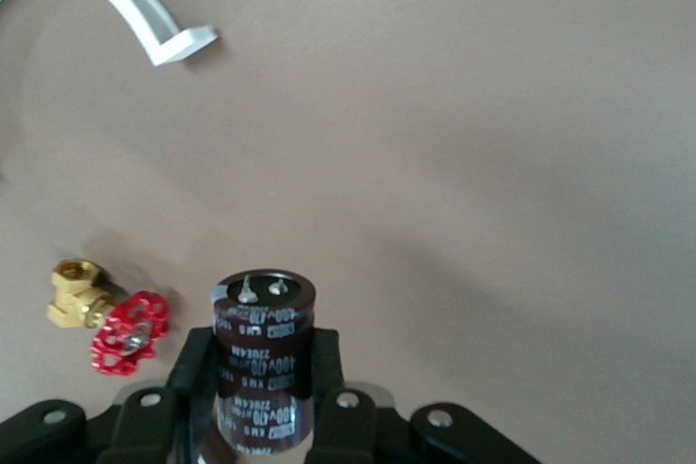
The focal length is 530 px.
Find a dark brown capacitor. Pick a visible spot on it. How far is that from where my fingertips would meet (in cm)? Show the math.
Where the fingertips would meet: pixel (261, 377), depth ≈ 16.4 cm
Dark brown capacitor: pixel (259, 369), depth ≈ 14.5 cm
Forward = object depth − fingertip depth = 14.5 − 16.4 = -1.9 cm
Right of the fingertips ≈ 0.1 cm
Down from the fingertips ≈ -1.0 cm
Distance = √(forward² + right² + down²) = √((-1.9)² + 0.1² + (-1.0)²) = 2.1 cm
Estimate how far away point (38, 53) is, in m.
0.302
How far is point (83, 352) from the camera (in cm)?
34.9
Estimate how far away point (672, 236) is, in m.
0.236
